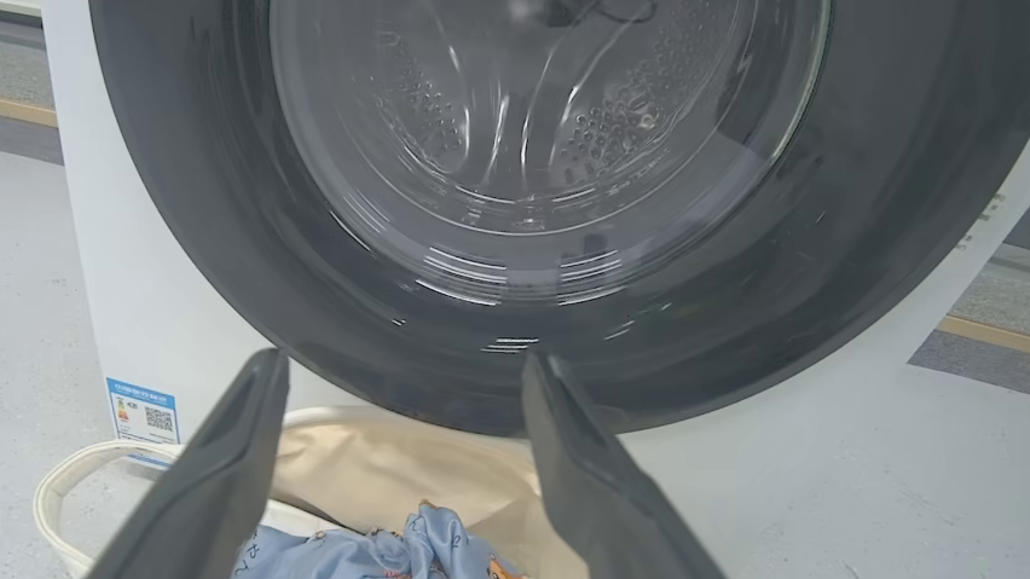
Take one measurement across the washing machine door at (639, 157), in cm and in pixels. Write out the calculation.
Real size ~ 49.9 cm
Opposite edges: (132, 157), (1016, 157)
Apparent size = 1016 - 132 = 884 px
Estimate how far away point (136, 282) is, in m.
0.478
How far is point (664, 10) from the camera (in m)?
0.330
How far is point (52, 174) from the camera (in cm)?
114.2
